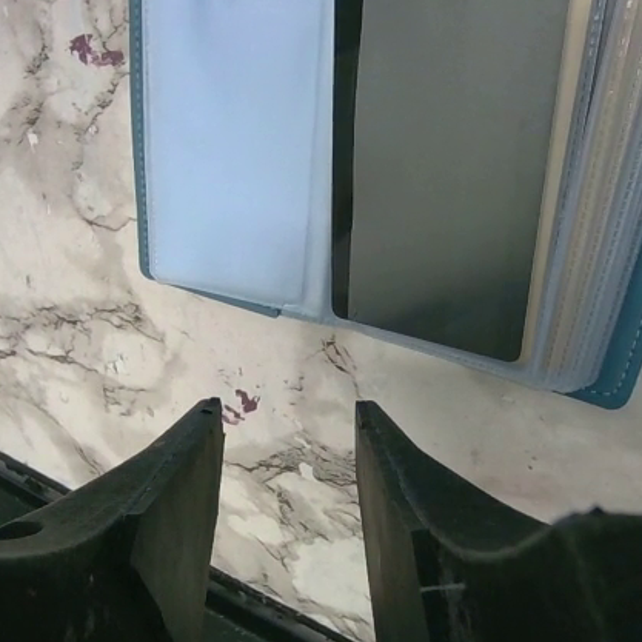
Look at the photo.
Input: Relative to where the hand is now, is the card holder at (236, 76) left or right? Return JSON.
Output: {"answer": "left"}
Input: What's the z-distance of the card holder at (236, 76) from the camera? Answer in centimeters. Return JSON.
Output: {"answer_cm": 16.1}
